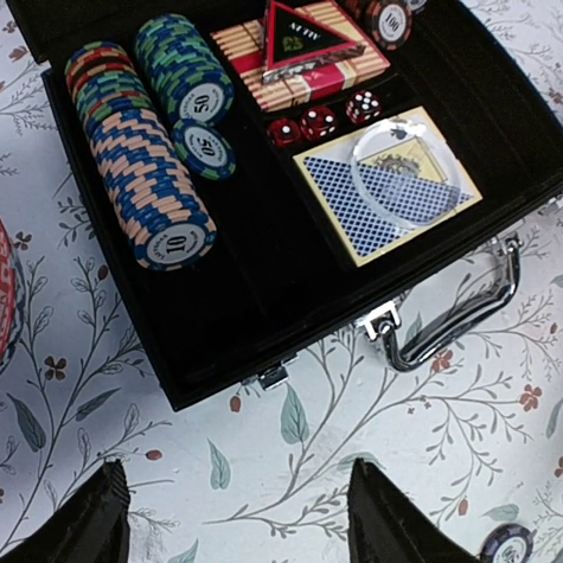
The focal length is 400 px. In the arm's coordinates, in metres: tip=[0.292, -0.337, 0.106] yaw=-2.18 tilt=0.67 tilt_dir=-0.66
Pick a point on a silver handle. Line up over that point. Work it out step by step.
Silver handle: pixel (381, 322)
Spot straight below the gripper: (231, 428)
Offset right in the image ≈ 0.069 m
Offset up in the image ≈ 0.049 m
Image right, in the arm's axes = (cos(yaw), sin(yaw)) = (cos(-2.18), sin(-2.18)) = (-0.572, -0.820)
Image up, in the arm's axes = (-sin(yaw), cos(yaw)) = (0.820, -0.572)
Move = offset right × image right + offset up × image up = 0.069 × (-0.572, -0.820) + 0.049 × (0.820, -0.572) = (0.001, -0.085) m
Goal = tip + move = (0.292, -0.337) + (0.001, -0.085) = (0.293, -0.422) m
Distance to move = √(0.001² + (-0.085)²) = 0.085 m
Lined up already (within 0.02 m)? 0.085 ≥ 0.02, so no
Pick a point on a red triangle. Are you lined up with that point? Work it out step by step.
Red triangle: pixel (273, 62)
Spot straight below the gripper: (231, 428)
Offset right in the image ≈ 0.022 m
Offset up in the image ≈ 0.189 m
Image right, in the arm's axes = (cos(yaw), sin(yaw)) = (cos(-2.18), sin(-2.18)) = (-0.572, -0.820)
Image up, in the arm's axes = (-sin(yaw), cos(yaw)) = (0.820, -0.572)
Move = offset right × image right + offset up × image up = 0.022 × (-0.572, -0.820) + 0.189 × (0.820, -0.572) = (0.142, -0.126) m
Goal = tip + move = (0.292, -0.337) + (0.142, -0.126) = (0.434, -0.463) m
Distance to move = √(0.142² + (-0.126)²) = 0.190 m
Lined up (within 0.02 m)? 0.190 ≥ 0.02, so no
